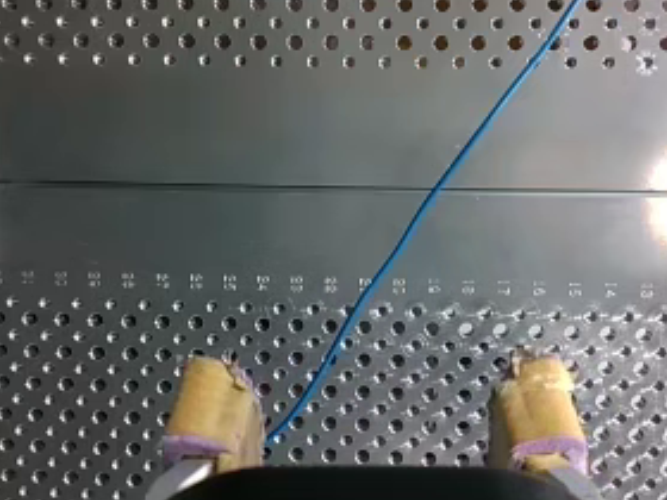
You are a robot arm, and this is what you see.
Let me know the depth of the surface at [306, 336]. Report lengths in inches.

16.6 in.

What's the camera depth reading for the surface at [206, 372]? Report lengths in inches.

4.9 in.

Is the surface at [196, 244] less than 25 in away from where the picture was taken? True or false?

True.

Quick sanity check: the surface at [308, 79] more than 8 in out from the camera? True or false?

True.

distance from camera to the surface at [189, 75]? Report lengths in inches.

16.1 in.

